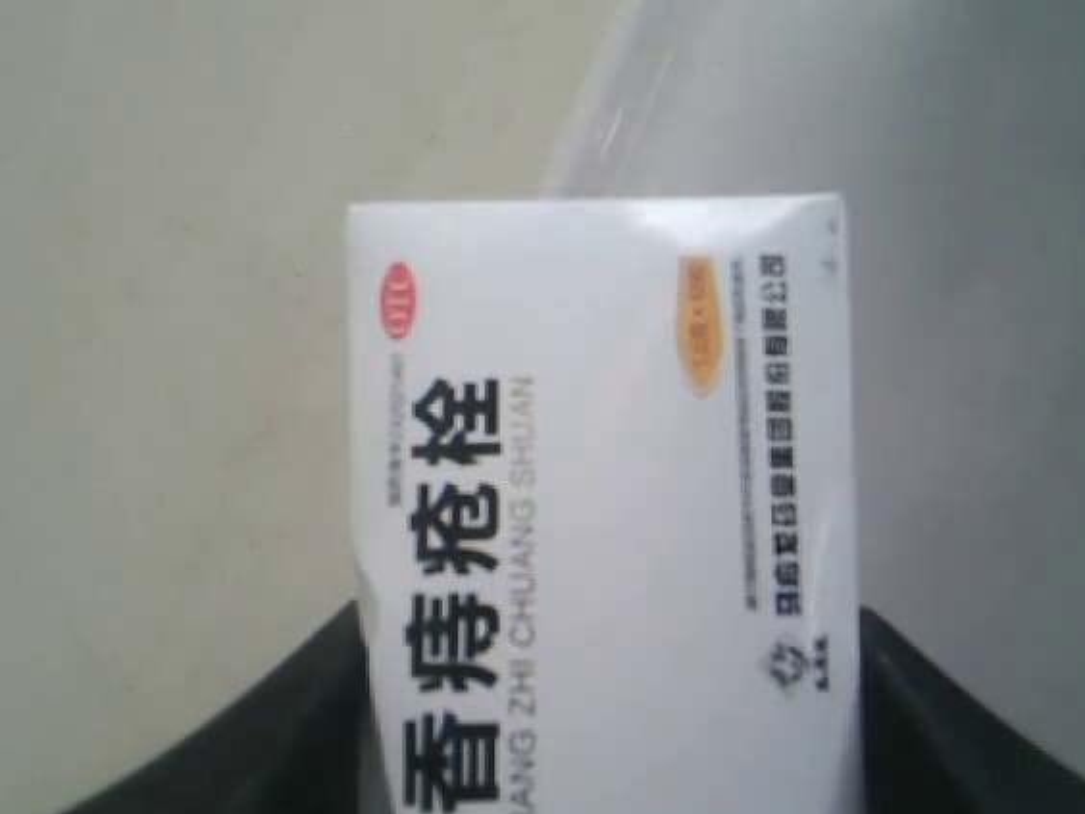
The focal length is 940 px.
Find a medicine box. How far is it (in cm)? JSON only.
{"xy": [606, 559], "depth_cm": 9.5}
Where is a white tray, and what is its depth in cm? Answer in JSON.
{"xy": [1039, 347], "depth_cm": 17.5}
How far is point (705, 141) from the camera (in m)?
0.20
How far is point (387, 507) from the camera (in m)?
0.10
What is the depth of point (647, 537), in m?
0.10
